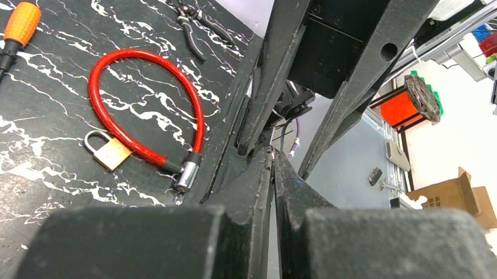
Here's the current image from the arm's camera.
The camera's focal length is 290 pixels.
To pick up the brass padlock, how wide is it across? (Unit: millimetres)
approximately 34 millimeters
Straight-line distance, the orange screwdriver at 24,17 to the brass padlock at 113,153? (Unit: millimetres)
approximately 209 millimeters
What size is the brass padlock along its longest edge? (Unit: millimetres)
approximately 61 millimeters
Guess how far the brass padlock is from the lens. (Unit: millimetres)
approximately 387 millimeters
